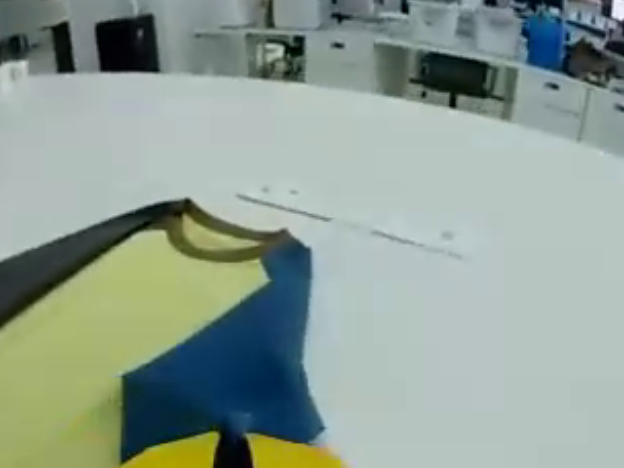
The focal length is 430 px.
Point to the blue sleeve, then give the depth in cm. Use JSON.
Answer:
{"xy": [218, 366], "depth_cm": 29.2}

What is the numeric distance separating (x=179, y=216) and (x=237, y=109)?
45.3 cm

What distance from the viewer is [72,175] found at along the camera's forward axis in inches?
22.64

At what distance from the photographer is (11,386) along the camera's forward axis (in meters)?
0.251

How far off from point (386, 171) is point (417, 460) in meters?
0.439

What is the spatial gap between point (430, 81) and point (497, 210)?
2.728 m

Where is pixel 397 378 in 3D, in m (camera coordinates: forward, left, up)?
(0.301, -0.064, -0.103)

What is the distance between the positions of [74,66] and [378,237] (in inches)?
139.50

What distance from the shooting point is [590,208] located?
564 mm

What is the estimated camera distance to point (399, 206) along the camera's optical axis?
526 millimetres

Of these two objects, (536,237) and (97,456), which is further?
(536,237)

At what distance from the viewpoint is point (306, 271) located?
0.395 m

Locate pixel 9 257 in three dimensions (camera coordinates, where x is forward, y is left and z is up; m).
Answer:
(0.369, 0.309, -0.023)

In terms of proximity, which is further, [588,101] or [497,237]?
[588,101]

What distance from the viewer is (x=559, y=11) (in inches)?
180.28

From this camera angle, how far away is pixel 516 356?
32.1 centimetres

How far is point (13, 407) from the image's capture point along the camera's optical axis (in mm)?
236

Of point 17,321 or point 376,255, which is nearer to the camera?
point 17,321
